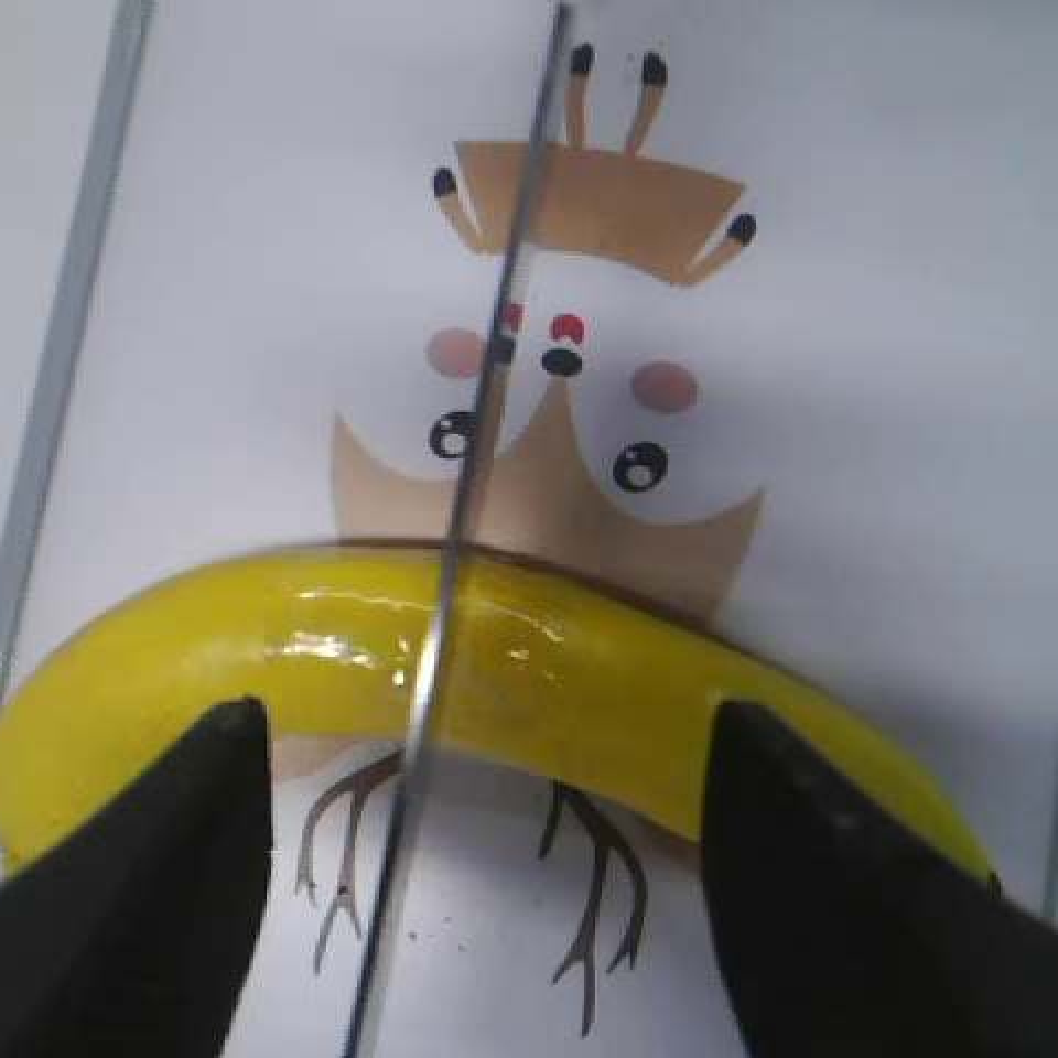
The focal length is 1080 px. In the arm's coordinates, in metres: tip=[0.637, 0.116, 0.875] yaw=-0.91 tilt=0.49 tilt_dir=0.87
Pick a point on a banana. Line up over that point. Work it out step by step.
Banana: pixel (578, 688)
Spot straight below the gripper: (521, 735)
Error right in the image ≈ 0.010 m
Error up in the image ≈ 0.008 m
Image right, in the arm's axes = (cos(yaw), sin(yaw)) = (cos(-0.91), sin(-0.91)) = (0.614, -0.790)
Image up, in the arm's axes = (-sin(yaw), cos(yaw)) = (0.790, 0.614)
Move = error right × image right + error up × image up = 0.010 × (0.614, -0.790) + 0.008 × (0.790, 0.614) = (0.012, -0.003) m
Goal = tip + move = (0.637, 0.116) + (0.012, -0.003) = (0.649, 0.113) m
Length of the move = √(0.012² + (-0.003)²) = 0.012 m
Lined up before the move (within 0.02 m)? 0.012 < 0.02, so yes
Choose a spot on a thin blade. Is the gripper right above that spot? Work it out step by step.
Thin blade: pixel (430, 673)
Spot straight below the gripper: (521, 735)
Error right in the image ≈ -0.015 m
Error up in the image ≈ 0.010 m
Image right, in the arm's axes = (cos(yaw), sin(yaw)) = (cos(-0.91), sin(-0.91)) = (0.614, -0.790)
Image up, in the arm's axes = (-sin(yaw), cos(yaw)) = (0.790, 0.614)
Move = error right × image right + error up × image up = -0.015 × (0.614, -0.790) + 0.010 × (0.790, 0.614) = (-0.001, 0.018) m
Goal = tip + move = (0.637, 0.116) + (-0.001, 0.018) = (0.636, 0.134) m
Length of the move = √((-0.001)² + 0.018²) = 0.018 m
Lined up (within 0.02 m)? 0.018 < 0.02, so yes
